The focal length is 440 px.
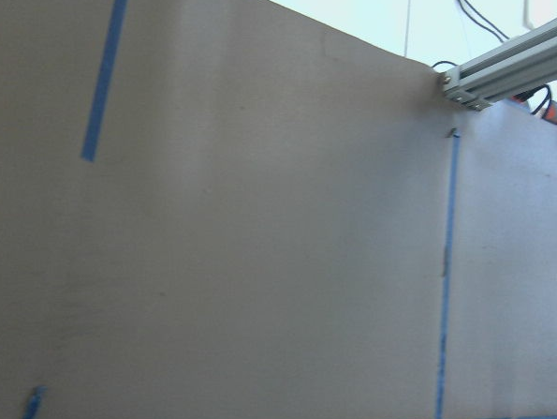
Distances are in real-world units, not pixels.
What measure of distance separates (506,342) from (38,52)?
553 mm

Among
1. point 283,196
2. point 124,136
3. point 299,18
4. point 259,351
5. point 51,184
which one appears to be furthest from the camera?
point 299,18

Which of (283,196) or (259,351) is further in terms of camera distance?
(283,196)

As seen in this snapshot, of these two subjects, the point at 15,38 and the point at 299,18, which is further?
the point at 299,18

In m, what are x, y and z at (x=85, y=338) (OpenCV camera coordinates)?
(-0.141, 0.094, 0.315)

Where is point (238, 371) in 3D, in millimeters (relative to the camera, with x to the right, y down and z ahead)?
(-34, 136, 362)

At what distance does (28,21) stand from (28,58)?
2.9 centimetres

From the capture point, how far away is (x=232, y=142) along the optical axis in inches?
15.14

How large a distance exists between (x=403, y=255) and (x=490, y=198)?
5.98 inches

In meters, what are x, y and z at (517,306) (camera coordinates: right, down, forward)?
(0.285, 0.115, 0.522)

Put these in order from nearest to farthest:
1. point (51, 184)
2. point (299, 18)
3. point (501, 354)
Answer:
1. point (51, 184)
2. point (299, 18)
3. point (501, 354)

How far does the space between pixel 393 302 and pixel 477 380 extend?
0.477 feet

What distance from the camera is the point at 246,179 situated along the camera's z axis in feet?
1.267

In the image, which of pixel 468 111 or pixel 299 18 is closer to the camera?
pixel 299 18

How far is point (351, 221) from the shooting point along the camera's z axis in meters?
0.431

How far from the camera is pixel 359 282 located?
0.427 meters

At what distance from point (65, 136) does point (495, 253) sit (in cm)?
47.0

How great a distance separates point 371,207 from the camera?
44.3 cm

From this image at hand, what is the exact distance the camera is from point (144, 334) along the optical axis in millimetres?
333

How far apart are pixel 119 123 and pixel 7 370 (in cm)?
19.5

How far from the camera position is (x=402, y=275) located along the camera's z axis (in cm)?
45.1

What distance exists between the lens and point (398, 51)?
513 millimetres

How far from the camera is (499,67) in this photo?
46.2 centimetres
